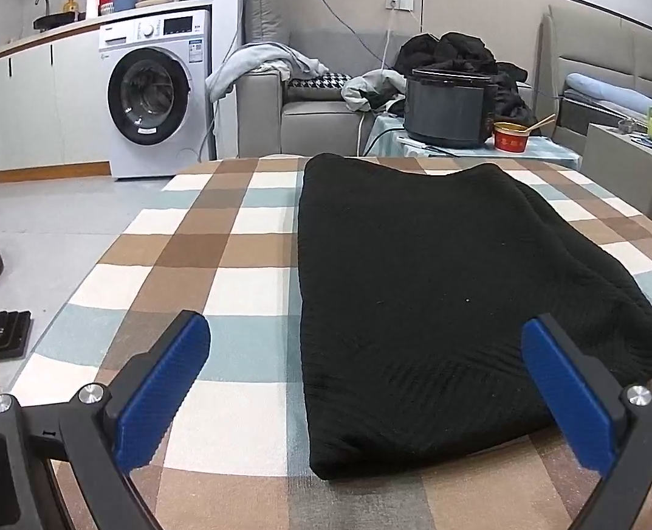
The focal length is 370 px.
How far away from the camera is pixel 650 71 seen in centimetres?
220.8

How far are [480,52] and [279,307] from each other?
2.167 metres

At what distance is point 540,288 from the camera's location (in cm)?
26.4

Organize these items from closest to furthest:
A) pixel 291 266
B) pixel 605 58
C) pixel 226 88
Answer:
pixel 291 266, pixel 226 88, pixel 605 58

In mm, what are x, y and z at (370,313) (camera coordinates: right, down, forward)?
(30, 34, 260)

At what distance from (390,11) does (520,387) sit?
267.4 cm

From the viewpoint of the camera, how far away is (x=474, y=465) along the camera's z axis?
0.167 metres

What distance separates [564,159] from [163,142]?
1933 mm

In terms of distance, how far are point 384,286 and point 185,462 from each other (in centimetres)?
18.8

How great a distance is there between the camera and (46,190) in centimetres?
190.7

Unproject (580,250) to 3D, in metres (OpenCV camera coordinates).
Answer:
(0.242, -0.006, 0.299)

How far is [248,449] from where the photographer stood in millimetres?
183

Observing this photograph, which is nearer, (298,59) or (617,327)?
(617,327)

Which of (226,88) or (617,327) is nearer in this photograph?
(617,327)

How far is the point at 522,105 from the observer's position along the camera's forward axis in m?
1.378

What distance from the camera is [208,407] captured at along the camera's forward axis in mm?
205

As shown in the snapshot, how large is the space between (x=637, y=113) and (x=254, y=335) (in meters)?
2.806

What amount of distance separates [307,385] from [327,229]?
16.9 centimetres

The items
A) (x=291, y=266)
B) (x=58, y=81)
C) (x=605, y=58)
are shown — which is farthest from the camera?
(x=605, y=58)

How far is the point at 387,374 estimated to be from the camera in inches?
8.49

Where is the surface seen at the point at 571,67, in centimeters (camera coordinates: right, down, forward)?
(202.5, -157.6, 228.4)

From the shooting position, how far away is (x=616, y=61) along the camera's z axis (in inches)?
87.28
